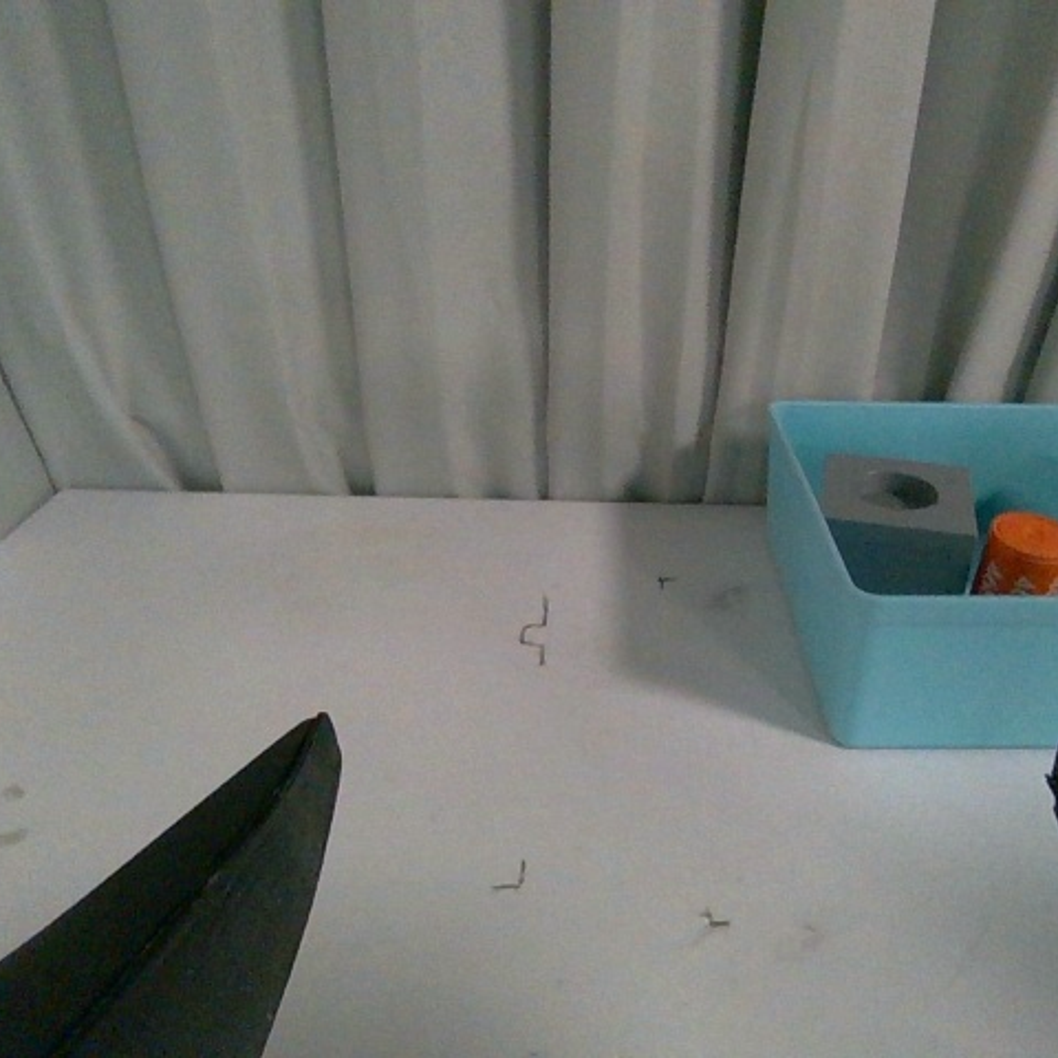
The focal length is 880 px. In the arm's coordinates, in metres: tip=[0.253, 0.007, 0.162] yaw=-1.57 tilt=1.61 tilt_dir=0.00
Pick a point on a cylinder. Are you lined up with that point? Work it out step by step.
Cylinder: pixel (1026, 552)
Spot straight below the gripper: below the picture
Error right in the picture ≈ 0.237 m
Error up in the picture ≈ 0.347 m
Picture right, in the arm's axes = (cos(yaw), sin(yaw)) = (cos(-1.57), sin(-1.57)) = (0.001, -1.000)
Picture up, in the arm's axes = (-sin(yaw), cos(yaw)) = (1.000, 0.001)
Move = error right × picture right + error up × picture up = 0.237 × (0.001, -1.000) + 0.347 × (1.000, 0.001) = (0.347, -0.237) m
Goal = tip + move = (0.253, 0.007) + (0.347, -0.237) = (0.600, -0.230) m
Distance to move = √(0.347² + (-0.237)²) = 0.420 m
Lined up (within 0.02 m)? 0.420 ≥ 0.02, so no
